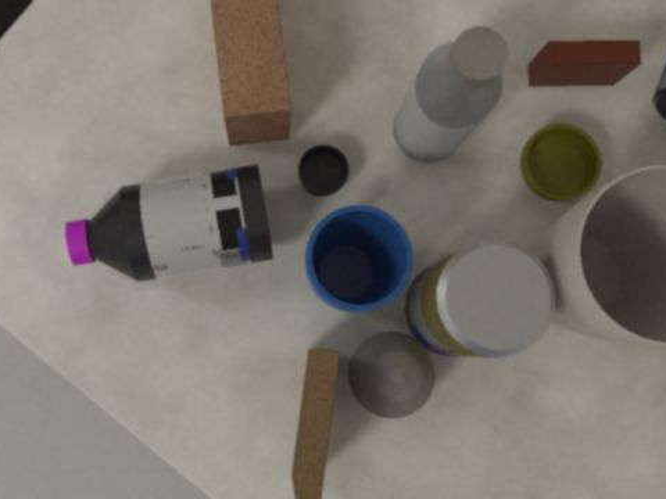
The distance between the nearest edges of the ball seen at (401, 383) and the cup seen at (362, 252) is 1.9 centimetres.
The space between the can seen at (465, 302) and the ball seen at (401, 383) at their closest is 0.3 centimetres.
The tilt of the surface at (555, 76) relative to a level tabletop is 90 deg.
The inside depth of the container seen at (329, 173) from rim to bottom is 1.5 centimetres.
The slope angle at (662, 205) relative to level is 86 deg.
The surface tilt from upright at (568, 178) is 90 deg.
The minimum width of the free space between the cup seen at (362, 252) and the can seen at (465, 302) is 1.3 centimetres.
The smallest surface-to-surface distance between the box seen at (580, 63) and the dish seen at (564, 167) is 3.3 centimetres.
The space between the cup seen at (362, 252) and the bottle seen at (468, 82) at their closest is 6.3 centimetres.
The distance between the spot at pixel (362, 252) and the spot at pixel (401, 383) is 10.3 centimetres.
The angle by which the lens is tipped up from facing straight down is 8 deg.
